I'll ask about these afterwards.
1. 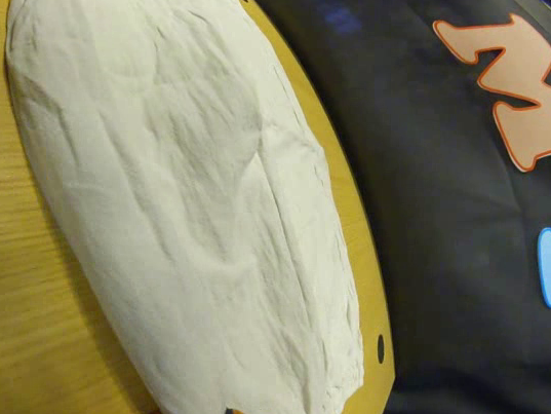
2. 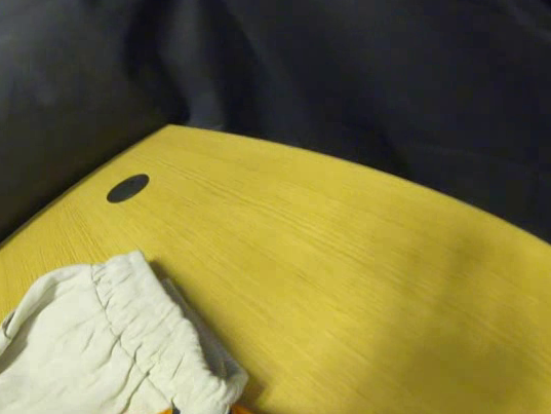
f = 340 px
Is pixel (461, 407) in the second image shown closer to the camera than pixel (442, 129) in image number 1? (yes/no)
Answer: yes
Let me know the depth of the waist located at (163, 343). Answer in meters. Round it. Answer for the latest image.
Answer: 0.13
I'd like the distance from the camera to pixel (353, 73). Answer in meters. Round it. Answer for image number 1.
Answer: 0.67
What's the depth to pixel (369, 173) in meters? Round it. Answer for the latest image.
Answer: 0.29
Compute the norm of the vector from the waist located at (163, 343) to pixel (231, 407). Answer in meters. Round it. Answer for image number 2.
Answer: 0.05
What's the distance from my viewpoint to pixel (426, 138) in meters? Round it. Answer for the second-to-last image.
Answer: 0.63
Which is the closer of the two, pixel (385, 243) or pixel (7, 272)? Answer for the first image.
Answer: pixel (7, 272)
